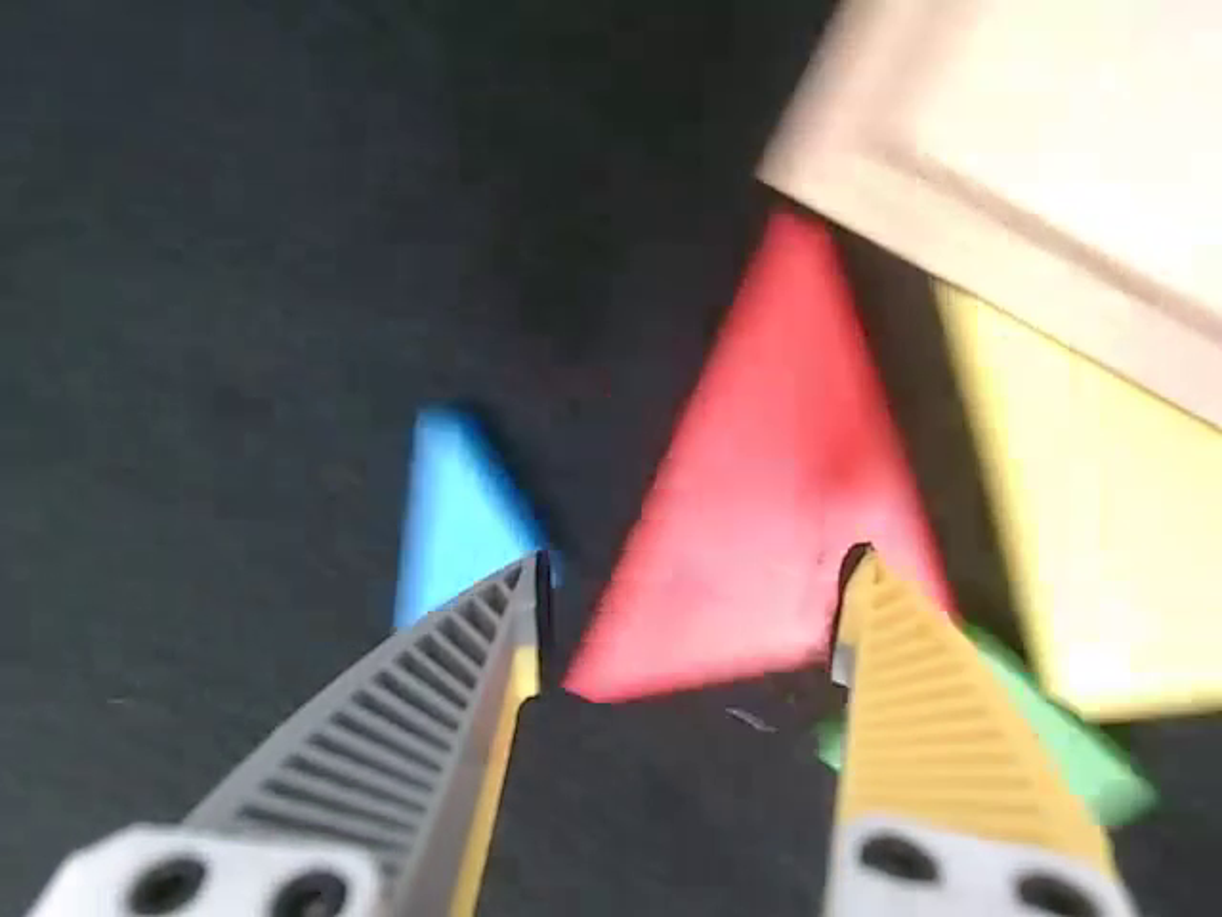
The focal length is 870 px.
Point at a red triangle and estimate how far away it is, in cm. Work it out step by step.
Position in the image: (764, 499)
Edges: (671, 446), (942, 565)
Size in the image = √((942 − 671)² + (565 − 446)²) = 296 px
Actual size ≈ 4.9 cm
Depth = focal length × actual size / size in the image = 870 × 4.9 / 296 = 14.4 cm
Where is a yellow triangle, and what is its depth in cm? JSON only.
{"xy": [1070, 518], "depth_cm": 13.4}
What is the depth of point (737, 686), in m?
0.16
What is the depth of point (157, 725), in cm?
20.3
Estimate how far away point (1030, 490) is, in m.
0.13
